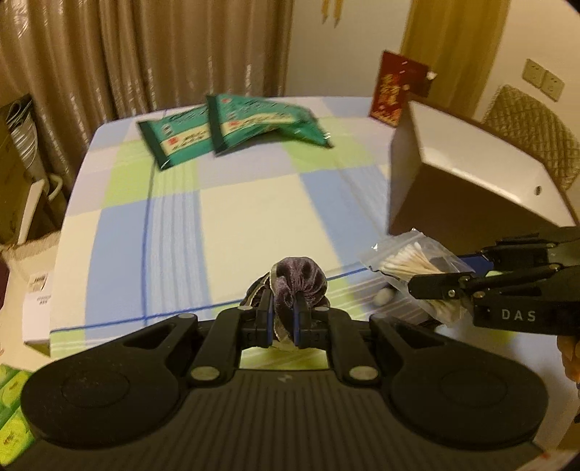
For the dark velvet scrunchie at pixel (299, 276) and the checked bench at pixel (254, 217), whose distance to the camera is larger? Answer: The checked bench
Tell me the distance between the camera and the surface at (491, 300). Answer: About 0.126 metres
how far away is the surface at (78, 156) from the camera in this shot Answer: About 1.068 metres
what's the real distance the surface at (78, 156) to the dark velvet scrunchie at pixel (299, 276) Answer: About 1.492 metres
From where the camera stands, is the surface at (153, 33) or the surface at (420, 45) closer? Answer: The surface at (420, 45)
